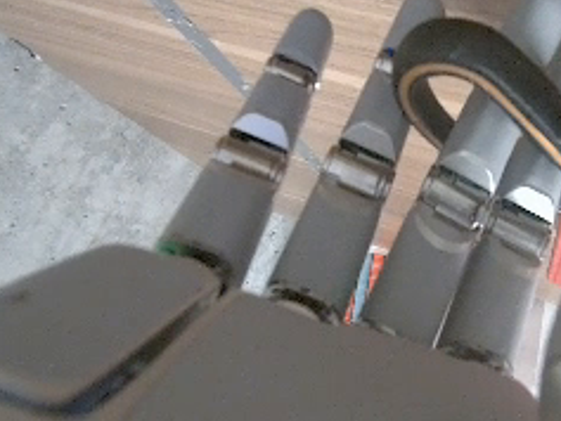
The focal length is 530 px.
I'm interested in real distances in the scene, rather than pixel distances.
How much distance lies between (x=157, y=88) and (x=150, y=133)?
18.9 cm

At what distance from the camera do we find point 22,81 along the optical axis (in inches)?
19.46

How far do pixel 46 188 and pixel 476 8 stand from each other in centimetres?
45.3

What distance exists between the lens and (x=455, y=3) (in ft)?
0.551

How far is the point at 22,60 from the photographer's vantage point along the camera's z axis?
0.489 m

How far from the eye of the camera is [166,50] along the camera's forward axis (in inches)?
13.38

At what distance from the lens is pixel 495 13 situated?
0.531 ft

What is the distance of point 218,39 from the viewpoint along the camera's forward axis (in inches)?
11.48

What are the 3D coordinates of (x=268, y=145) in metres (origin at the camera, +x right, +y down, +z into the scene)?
(-0.001, -0.014, 0.124)

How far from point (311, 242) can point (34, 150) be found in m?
0.455

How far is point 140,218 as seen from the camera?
0.638 metres

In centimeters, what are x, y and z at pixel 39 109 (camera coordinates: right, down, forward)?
(-18.3, -7.6, 51.2)

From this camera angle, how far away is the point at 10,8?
396 mm

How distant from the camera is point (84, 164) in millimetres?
563

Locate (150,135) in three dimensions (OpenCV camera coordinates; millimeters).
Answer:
(-124, -72, 616)
